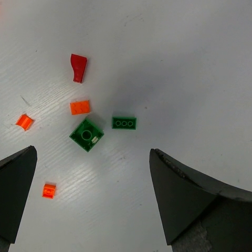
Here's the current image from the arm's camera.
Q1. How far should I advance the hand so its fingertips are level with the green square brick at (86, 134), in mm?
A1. 81mm

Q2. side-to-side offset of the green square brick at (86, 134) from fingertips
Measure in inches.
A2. 0.5in left

